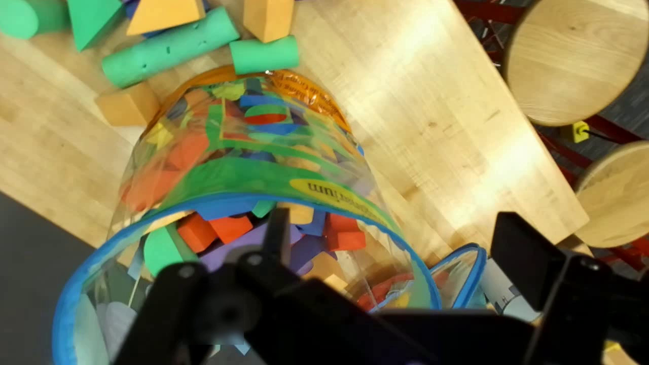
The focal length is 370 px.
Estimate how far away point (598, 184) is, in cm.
102.4
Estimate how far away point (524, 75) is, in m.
0.87
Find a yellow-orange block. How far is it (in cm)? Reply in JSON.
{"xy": [129, 107], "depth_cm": 40.2}
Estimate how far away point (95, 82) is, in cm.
44.9
